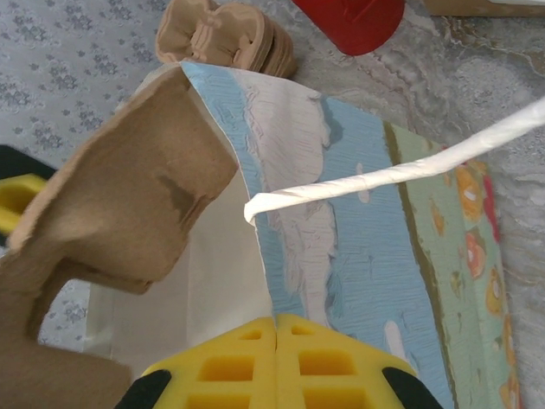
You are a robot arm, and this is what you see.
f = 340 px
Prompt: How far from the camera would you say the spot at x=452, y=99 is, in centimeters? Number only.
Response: 33.2

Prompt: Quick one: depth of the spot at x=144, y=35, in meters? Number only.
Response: 0.722

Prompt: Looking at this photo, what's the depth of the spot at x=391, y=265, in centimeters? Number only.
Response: 15.1

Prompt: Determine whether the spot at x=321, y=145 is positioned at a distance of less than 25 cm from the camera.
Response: Yes

